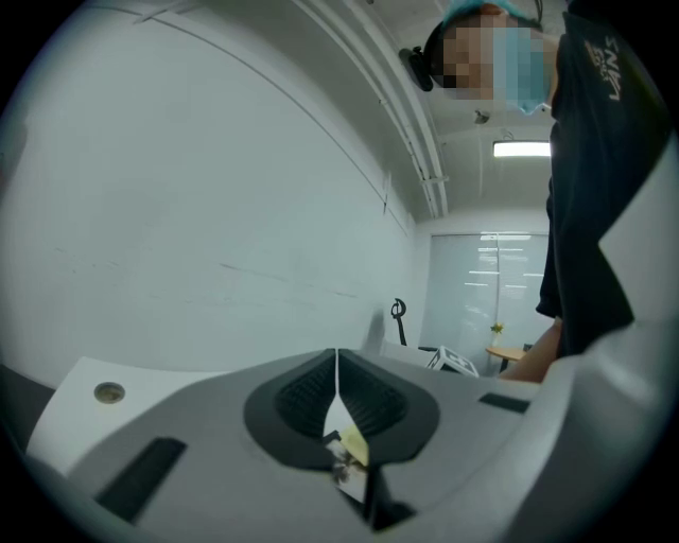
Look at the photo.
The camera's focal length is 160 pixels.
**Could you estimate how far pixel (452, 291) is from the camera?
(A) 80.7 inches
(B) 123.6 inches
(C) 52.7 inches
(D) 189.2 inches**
A

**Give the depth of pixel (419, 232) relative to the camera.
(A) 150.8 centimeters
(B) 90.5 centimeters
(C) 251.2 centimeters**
C

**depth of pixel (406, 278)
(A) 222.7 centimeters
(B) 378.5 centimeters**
A

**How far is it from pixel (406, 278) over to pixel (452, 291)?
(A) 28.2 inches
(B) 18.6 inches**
A

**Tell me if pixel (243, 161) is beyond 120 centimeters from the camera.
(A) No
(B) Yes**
A

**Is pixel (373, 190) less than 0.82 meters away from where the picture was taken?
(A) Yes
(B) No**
B

